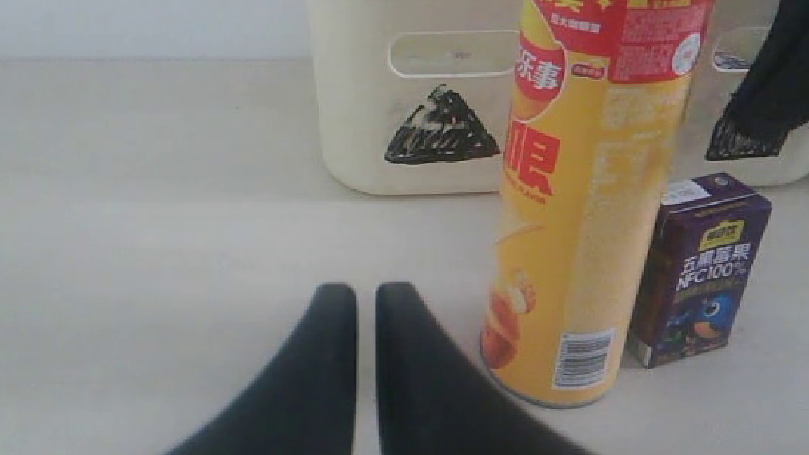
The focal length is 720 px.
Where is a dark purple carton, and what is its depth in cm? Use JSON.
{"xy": [712, 217], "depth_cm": 30.5}
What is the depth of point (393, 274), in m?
0.417
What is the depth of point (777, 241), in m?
0.444
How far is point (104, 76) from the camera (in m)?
0.650
